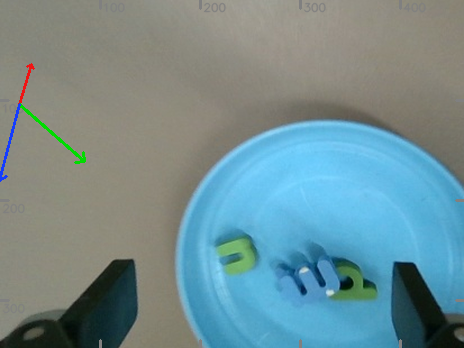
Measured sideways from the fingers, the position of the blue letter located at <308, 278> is 2.1 centimeters to the right.
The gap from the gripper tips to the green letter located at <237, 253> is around 14.0 centimeters.
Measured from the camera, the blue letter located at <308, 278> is 28.4 centimeters away.
